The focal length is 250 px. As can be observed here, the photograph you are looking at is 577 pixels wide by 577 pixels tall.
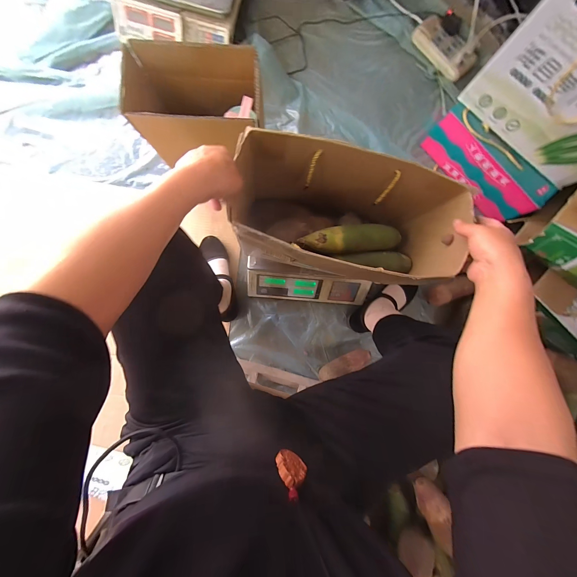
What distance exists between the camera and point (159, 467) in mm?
317

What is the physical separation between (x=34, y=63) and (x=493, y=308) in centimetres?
125.1

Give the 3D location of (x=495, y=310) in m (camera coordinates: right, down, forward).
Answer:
(0.240, 0.026, 0.290)

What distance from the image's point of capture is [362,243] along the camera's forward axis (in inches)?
19.60

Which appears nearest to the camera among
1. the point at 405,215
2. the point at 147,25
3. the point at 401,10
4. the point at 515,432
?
the point at 515,432

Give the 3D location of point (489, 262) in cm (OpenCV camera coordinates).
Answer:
(25.1, -3.2, 31.2)

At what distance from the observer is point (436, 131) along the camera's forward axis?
2.301ft

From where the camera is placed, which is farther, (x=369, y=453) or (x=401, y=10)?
(x=401, y=10)

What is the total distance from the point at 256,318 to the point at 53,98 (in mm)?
858

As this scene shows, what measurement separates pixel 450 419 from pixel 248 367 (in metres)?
0.533

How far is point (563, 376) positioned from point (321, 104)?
1069 millimetres

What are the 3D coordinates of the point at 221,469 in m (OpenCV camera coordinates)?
(-0.080, 0.215, 0.297)

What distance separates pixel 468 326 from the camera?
0.302 meters

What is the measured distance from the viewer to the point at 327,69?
0.771 meters

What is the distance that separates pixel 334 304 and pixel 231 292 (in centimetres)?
31.0

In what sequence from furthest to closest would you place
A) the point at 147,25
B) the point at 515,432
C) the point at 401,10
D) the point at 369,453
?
1. the point at 401,10
2. the point at 147,25
3. the point at 369,453
4. the point at 515,432

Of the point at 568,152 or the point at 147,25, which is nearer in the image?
the point at 568,152

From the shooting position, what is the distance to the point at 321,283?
67.9cm

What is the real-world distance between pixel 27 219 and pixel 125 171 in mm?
338

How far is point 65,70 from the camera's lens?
0.740m

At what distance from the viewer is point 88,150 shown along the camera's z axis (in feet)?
2.376

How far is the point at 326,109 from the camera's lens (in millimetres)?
757

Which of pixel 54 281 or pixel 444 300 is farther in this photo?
pixel 444 300
